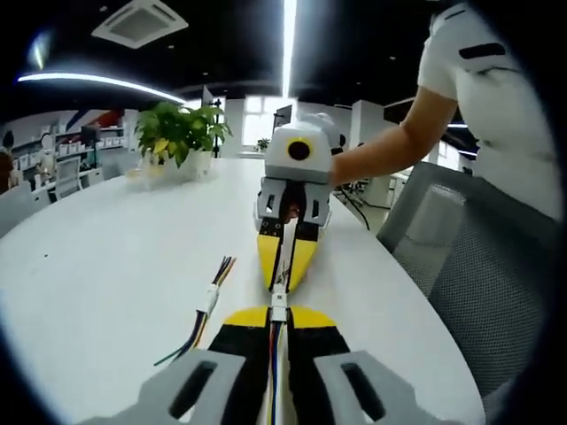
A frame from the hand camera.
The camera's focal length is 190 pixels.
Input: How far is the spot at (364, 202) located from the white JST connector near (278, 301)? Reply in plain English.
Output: The direct distance between the spot at (364, 202) and the white JST connector near (278, 301) works out to 391.2cm.
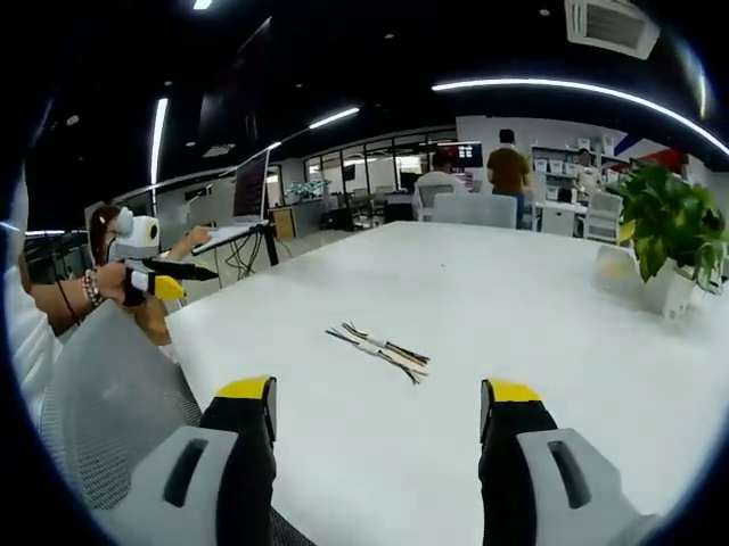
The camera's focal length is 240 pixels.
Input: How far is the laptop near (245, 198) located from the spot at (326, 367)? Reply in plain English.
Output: The direct distance between the laptop near (245, 198) and the spot at (326, 367) works out to 75.8cm.
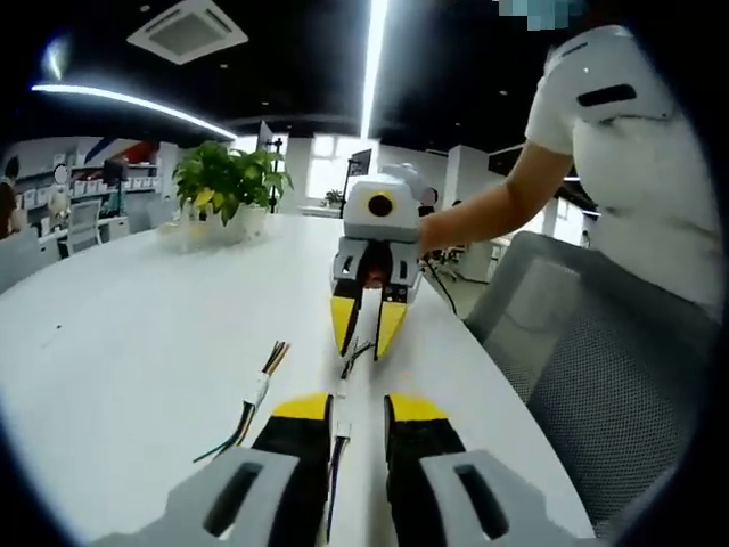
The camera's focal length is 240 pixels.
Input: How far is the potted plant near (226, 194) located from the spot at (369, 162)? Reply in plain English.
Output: The direct distance between the potted plant near (226, 194) and the spot at (369, 162) works out to 264.7cm.
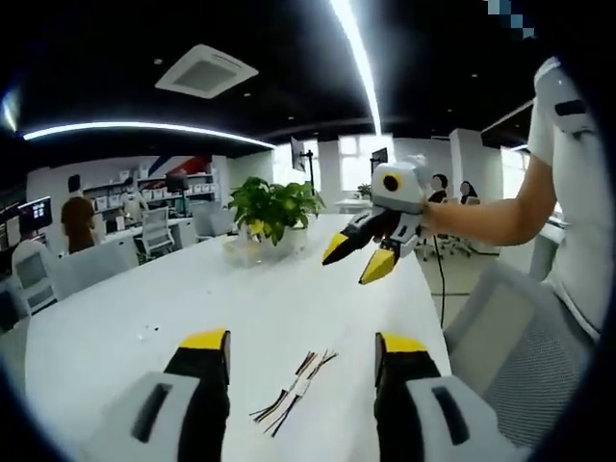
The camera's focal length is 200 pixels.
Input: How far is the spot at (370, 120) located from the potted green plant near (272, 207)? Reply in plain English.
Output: The direct distance between the spot at (370, 120) and the potted green plant near (272, 207) works out to 479.5cm.
